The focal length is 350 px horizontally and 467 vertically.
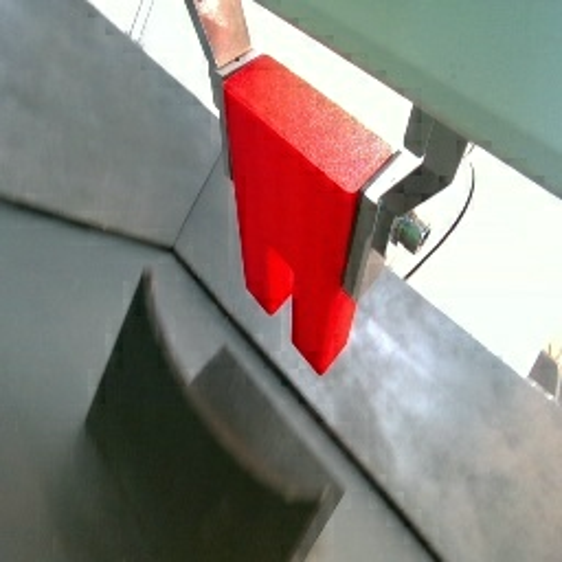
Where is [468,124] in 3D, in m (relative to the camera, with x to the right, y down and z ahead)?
(0.039, -0.024, 0.068)

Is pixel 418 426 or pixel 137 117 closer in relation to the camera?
pixel 418 426

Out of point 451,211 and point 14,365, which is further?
point 451,211

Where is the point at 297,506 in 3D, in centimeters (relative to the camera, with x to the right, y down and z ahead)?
(0.9, 6.3, 12.9)

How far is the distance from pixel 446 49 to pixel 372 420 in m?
0.33

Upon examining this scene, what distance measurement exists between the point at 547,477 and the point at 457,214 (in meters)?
0.30

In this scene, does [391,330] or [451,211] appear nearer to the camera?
[391,330]

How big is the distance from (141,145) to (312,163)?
39.2cm

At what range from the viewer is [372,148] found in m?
0.11

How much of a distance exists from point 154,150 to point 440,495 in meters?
0.45

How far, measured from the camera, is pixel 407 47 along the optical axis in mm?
71

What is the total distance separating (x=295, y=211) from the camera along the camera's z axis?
0.439 ft

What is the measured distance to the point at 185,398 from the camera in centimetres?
15.7

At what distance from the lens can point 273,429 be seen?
0.787 ft

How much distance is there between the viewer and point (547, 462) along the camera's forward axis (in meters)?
0.34

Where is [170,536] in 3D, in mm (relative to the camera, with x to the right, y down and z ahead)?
(-48, 88, 157)

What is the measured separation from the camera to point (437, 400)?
1.220ft

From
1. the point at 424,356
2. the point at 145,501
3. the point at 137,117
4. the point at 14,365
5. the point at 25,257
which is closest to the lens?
the point at 145,501

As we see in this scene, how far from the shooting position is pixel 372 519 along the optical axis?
0.29m

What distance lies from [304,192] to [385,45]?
0.05 m

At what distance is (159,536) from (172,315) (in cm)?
20.4

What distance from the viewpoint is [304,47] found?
27.58 inches

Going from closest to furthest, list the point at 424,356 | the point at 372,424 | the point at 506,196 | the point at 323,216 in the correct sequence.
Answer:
the point at 323,216, the point at 372,424, the point at 424,356, the point at 506,196
